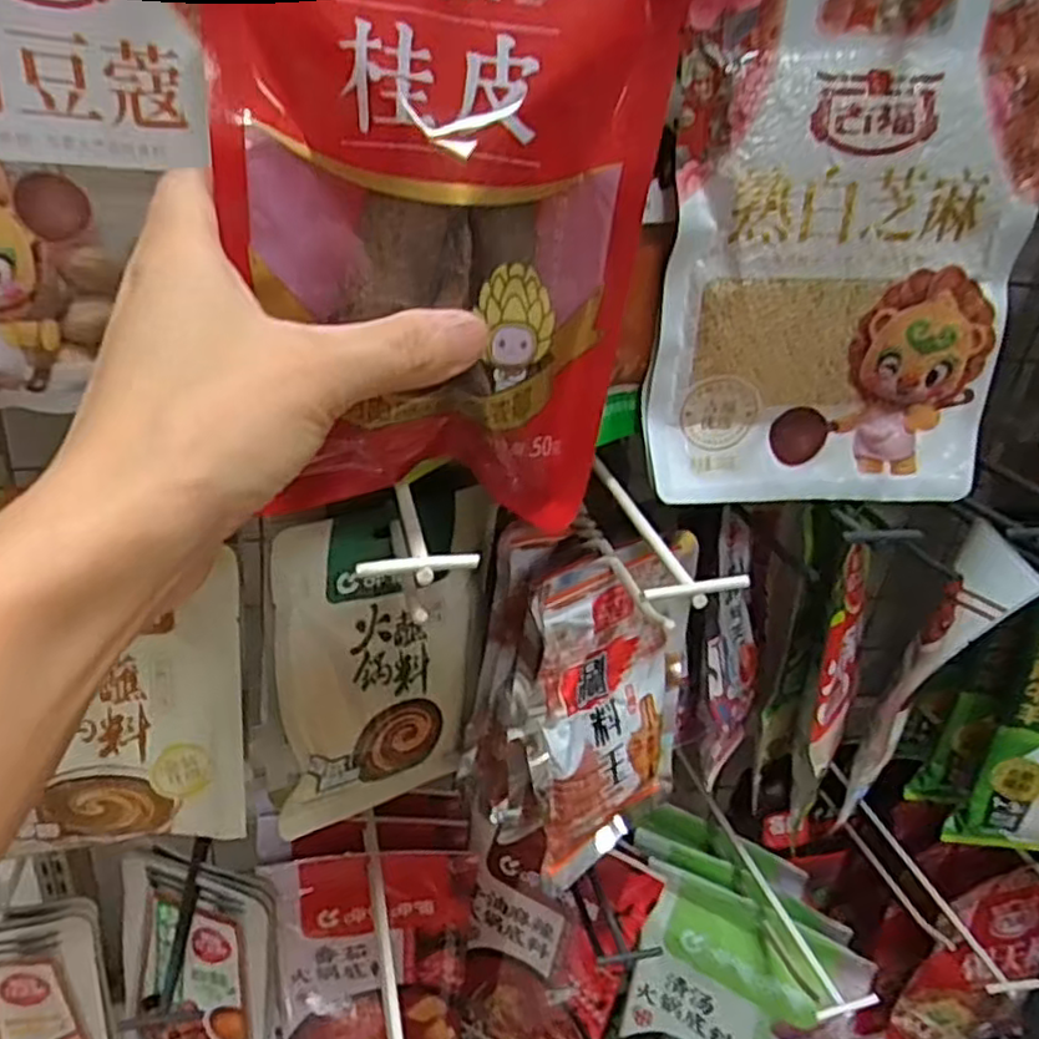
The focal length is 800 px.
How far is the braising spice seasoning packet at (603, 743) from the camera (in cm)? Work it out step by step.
Edges: (570, 570), (580, 876)
Real span ~ 16.2 cm
Span in the image = sqrt((580 - 570)**2 + (876 - 570)**2) = 306 px
Distance from the camera = focal length * real span / span in the image = 800 * 16.2 / 306 = 42.4 cm
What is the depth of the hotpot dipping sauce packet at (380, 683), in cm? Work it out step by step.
Edges: (479, 488), (284, 839)
Real span ~ 20.9 cm
Span in the image = sqrt((479 - 284)**2 + (839 - 488)**2) = 402 px
Distance from the camera = focal length * real span / span in the image = 800 * 20.9 / 402 = 41.6 cm
